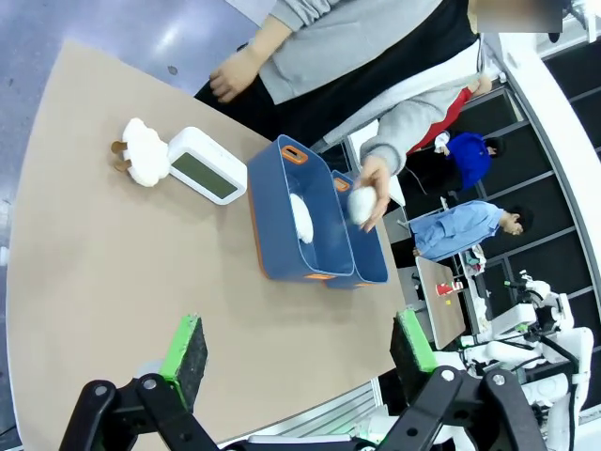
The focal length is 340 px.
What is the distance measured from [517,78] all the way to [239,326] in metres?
4.392

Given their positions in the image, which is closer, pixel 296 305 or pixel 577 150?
pixel 296 305

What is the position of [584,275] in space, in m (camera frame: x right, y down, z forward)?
(3.263, 0.518, 2.898)

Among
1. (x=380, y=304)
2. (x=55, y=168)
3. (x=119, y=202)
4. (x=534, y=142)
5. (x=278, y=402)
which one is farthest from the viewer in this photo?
(x=534, y=142)

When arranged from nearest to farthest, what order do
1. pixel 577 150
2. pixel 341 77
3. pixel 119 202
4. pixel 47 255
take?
pixel 47 255 < pixel 119 202 < pixel 341 77 < pixel 577 150

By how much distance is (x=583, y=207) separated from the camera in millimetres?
2851

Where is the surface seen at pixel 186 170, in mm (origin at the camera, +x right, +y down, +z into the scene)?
(-174, -92, 496)

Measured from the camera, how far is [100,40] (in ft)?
4.676

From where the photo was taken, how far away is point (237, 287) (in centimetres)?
54.0

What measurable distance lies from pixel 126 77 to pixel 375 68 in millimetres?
515

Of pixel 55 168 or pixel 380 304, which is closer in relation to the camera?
pixel 55 168

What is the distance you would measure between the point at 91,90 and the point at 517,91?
174.66 inches

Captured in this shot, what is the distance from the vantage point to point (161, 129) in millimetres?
514

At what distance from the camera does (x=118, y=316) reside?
1.172 ft

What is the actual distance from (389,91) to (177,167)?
0.525 metres

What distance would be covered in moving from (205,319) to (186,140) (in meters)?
0.260

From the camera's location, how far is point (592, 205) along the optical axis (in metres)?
2.792

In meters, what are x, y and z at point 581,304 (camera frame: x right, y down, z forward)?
(3.241, 0.854, 2.882)

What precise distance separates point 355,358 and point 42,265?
685mm

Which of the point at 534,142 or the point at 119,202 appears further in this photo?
the point at 534,142

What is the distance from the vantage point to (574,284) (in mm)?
2965

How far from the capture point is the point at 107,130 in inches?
16.59

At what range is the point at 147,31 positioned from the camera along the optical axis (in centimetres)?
175.3
